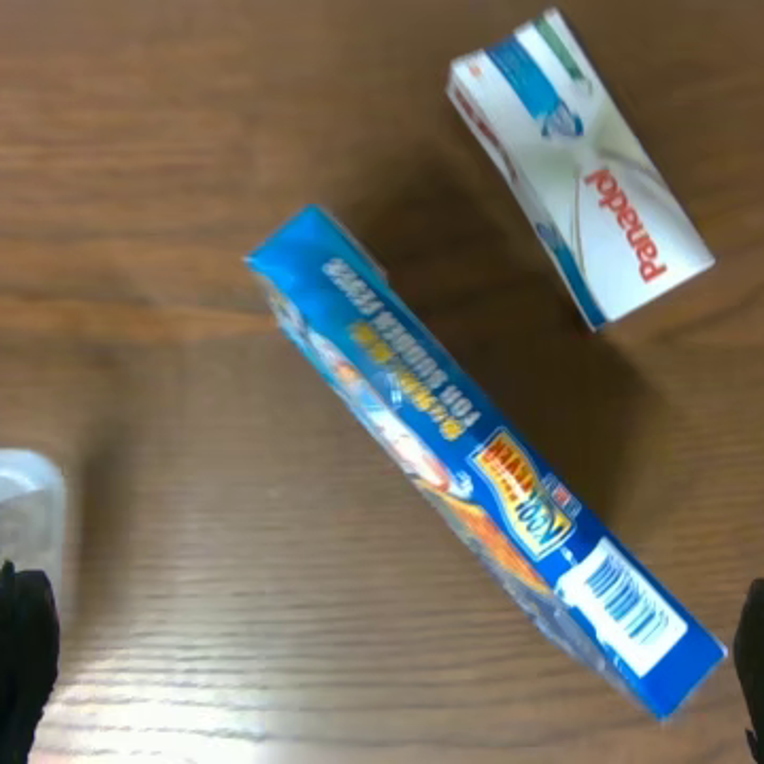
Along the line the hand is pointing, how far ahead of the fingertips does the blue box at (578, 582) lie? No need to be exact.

7 cm

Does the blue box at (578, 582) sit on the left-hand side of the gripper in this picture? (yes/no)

no

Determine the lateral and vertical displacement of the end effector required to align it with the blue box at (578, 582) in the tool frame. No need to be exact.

right 5 cm, then down 5 cm

